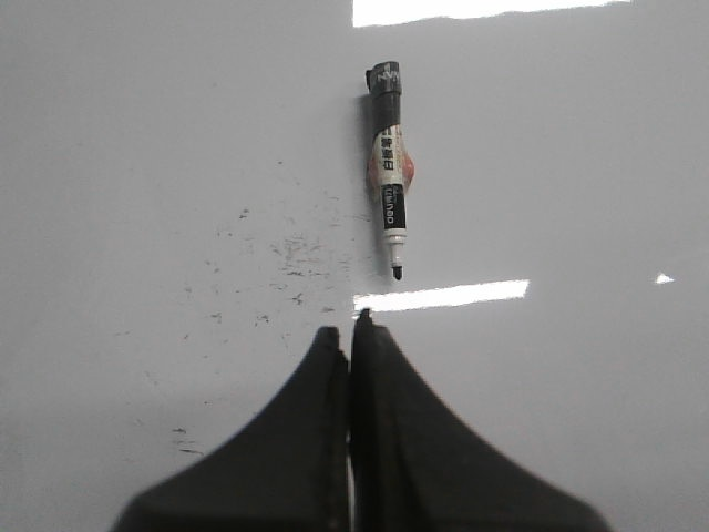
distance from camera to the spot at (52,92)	14 inches
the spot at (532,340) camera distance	14 inches
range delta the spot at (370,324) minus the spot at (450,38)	-10 inches
